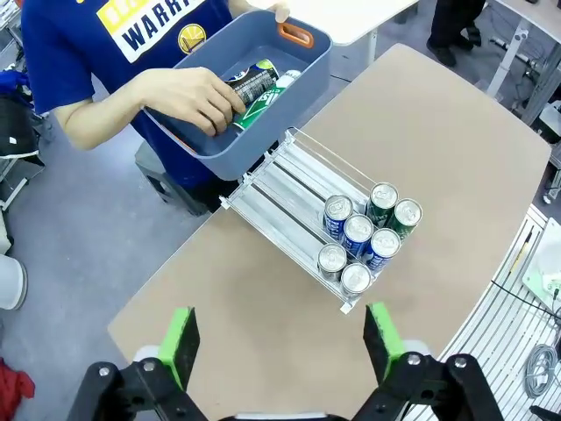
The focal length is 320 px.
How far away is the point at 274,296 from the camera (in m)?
0.655

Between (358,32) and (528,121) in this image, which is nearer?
(358,32)

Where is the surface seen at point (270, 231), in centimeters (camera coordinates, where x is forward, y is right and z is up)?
(70.2, -2.5, -4.1)

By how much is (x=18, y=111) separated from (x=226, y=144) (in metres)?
2.203

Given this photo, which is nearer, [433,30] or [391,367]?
[391,367]

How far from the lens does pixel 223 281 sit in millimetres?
681

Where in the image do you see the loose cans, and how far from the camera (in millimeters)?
[259,88], 461 millimeters

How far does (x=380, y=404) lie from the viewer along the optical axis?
0.076m

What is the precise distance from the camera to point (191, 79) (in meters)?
0.407

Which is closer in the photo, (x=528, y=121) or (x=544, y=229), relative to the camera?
(x=544, y=229)

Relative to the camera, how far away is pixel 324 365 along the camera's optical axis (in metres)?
0.590

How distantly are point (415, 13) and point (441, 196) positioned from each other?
2365mm

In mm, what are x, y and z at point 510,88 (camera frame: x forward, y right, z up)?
(1800, 1727, 939)

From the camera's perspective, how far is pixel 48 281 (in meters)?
1.697

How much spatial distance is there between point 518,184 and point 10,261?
107.57 inches

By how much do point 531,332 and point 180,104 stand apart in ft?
3.273

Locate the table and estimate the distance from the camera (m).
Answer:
(264, 290), 0.662 m

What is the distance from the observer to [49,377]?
1.449 metres

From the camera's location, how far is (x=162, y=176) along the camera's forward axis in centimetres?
140.7
